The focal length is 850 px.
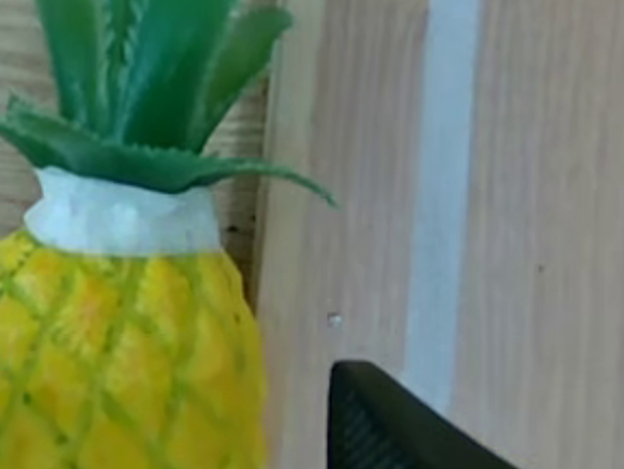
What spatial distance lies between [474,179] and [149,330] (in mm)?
101

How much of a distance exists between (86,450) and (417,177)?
0.347ft

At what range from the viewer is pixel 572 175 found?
20.8 cm

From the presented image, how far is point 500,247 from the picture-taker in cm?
20.6

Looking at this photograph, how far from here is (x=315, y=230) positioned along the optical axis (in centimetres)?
19.7

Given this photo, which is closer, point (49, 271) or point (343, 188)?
point (49, 271)

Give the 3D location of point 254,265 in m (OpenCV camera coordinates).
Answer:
(-0.013, 0.006, 0.183)

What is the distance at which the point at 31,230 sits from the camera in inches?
5.40

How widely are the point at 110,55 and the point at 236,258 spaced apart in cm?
7.0

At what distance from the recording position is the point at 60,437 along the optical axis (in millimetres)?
126

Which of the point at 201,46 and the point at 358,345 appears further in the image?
the point at 358,345

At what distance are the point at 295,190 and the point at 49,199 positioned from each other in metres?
0.06

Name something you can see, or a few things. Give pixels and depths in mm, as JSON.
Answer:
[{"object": "yellow pineapple", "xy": [108, 435], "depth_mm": 126}]

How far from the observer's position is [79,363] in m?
0.13

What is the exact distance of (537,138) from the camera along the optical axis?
0.21 meters

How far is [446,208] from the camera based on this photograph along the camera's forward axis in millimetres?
203

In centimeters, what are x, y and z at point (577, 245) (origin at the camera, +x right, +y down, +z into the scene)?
(6.1, 0.2, 20.9)
